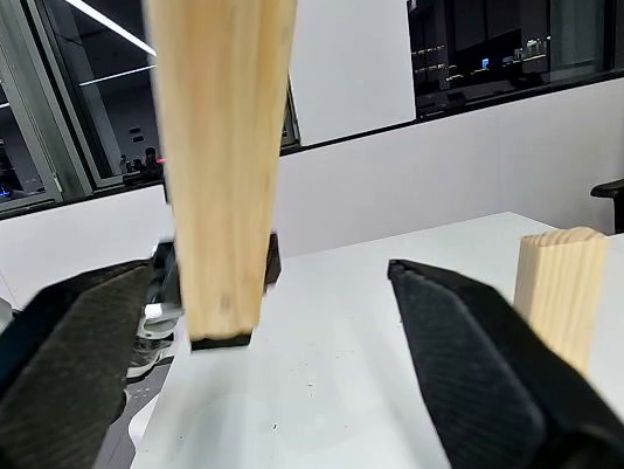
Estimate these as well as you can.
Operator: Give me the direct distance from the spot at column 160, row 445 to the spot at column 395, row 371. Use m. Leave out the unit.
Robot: 0.30
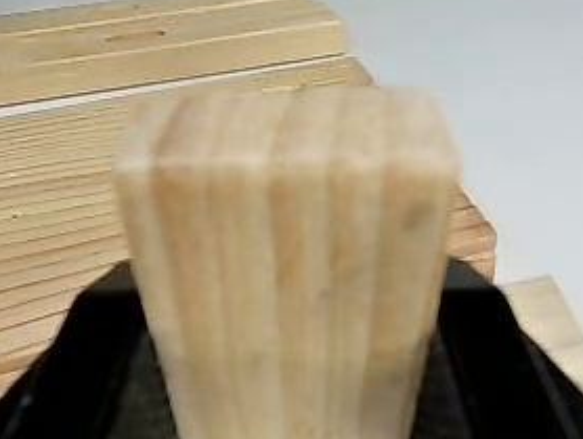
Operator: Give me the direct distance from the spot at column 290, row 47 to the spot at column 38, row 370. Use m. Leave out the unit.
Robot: 0.27
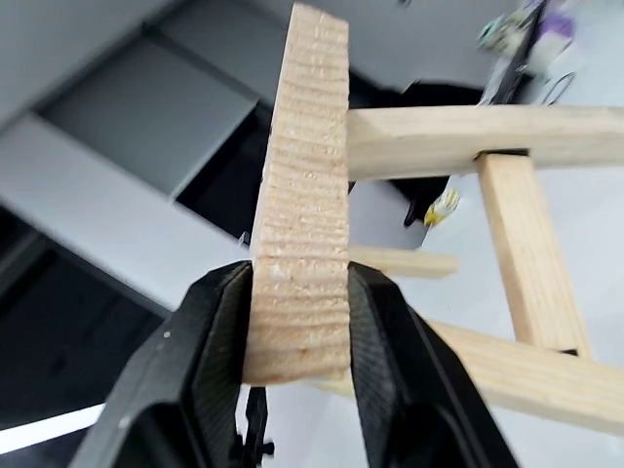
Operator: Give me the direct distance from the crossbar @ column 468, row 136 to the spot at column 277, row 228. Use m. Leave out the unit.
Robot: 0.10
